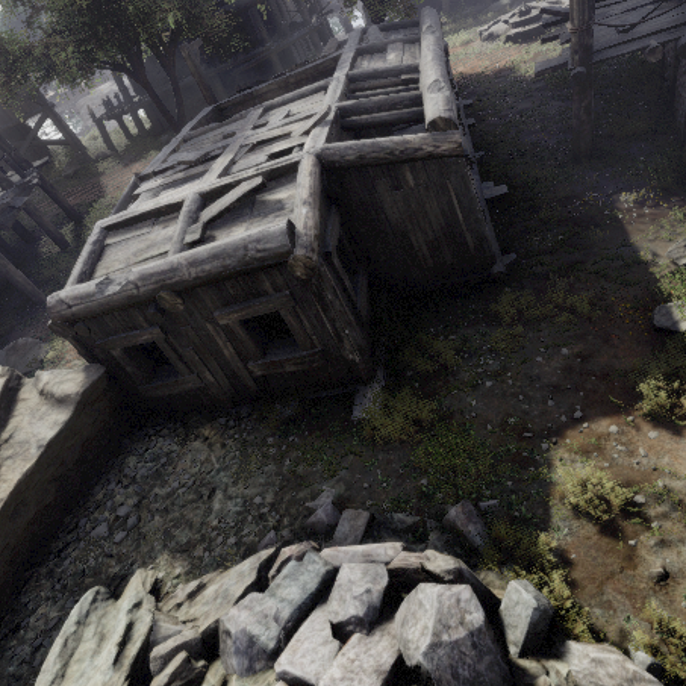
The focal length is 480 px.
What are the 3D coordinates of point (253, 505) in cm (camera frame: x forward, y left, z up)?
(731, 132, -238)

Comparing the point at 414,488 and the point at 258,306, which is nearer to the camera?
the point at 414,488

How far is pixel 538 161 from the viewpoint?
1215cm

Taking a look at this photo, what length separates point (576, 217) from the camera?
32.7ft

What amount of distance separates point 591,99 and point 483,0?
2114 cm

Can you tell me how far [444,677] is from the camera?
4.17 metres

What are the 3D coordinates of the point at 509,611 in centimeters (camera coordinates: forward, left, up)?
(483, -162, -259)

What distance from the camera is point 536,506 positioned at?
593 cm

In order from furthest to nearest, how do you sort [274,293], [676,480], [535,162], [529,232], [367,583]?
[535,162]
[529,232]
[274,293]
[676,480]
[367,583]

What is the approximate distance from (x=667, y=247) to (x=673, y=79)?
6.35 meters

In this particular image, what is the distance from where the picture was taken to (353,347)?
7.66m

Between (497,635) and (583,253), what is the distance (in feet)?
22.5

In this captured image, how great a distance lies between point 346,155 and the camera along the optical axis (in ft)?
26.1

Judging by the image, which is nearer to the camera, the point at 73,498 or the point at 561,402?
the point at 561,402

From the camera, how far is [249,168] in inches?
354

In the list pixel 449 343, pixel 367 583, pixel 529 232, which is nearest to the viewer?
pixel 367 583

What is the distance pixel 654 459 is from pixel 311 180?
19.8ft

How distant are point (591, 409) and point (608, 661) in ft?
10.6

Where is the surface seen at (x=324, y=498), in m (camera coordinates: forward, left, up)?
(6.93, 0.25, -2.17)

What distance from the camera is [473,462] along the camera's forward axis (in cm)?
659

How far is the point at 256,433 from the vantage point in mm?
8351

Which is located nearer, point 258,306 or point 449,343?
point 258,306

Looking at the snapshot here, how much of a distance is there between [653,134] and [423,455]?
33.8 feet
